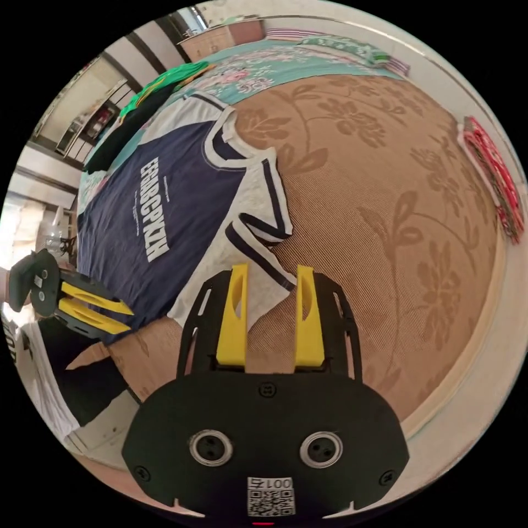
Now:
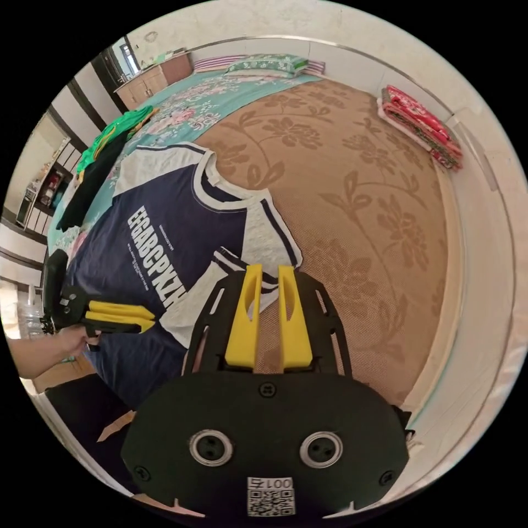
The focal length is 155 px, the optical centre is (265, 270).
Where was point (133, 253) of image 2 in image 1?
[136, 200]
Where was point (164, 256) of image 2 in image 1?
[160, 206]
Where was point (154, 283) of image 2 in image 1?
[145, 230]
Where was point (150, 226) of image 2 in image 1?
[156, 176]
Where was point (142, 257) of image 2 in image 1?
[141, 204]
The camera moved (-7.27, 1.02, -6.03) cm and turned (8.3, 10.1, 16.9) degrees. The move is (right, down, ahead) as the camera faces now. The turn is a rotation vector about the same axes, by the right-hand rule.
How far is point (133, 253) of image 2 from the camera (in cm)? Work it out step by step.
In image 1: (136, 200)
Lens distortion: too large to triangulate
Depth by eye ~ 28.8 cm
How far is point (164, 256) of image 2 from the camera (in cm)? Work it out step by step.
In image 1: (160, 206)
Lens distortion: too large to triangulate
Depth by eye ~ 28.6 cm
